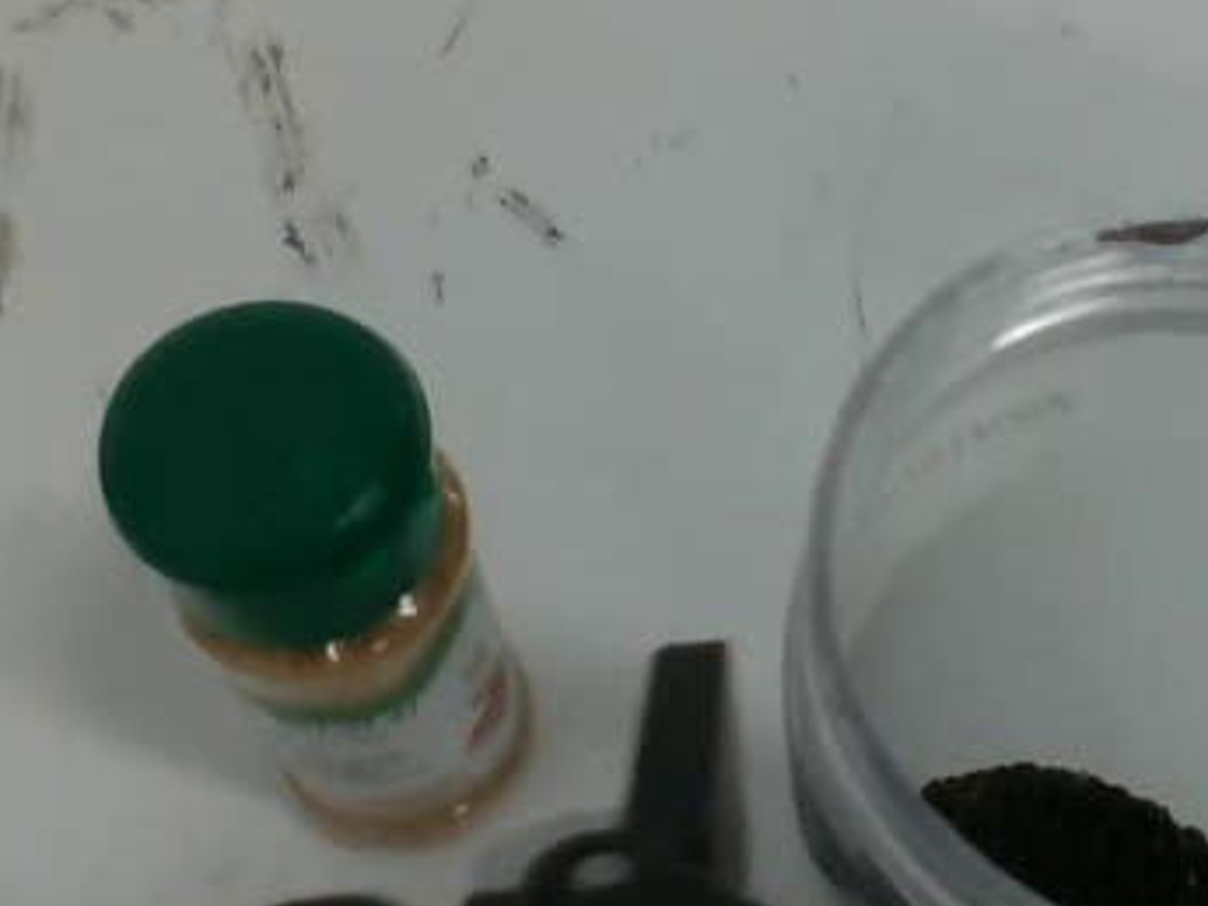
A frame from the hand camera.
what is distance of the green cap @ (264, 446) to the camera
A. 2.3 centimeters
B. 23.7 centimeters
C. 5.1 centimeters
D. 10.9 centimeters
B
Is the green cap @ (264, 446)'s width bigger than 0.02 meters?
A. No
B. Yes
B
